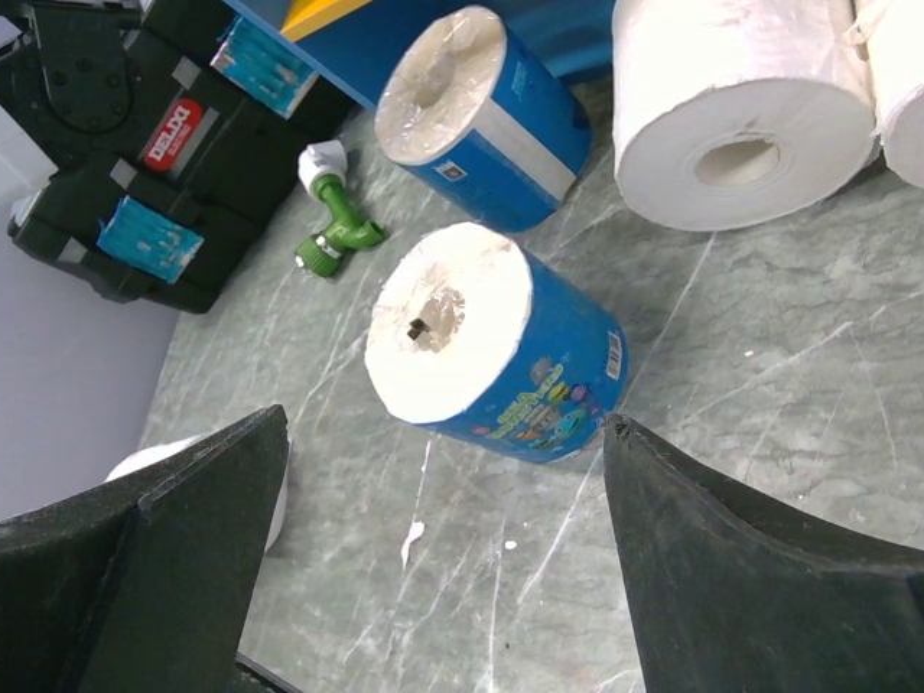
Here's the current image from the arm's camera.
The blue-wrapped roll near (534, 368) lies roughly 6.0 in from the fingertips.
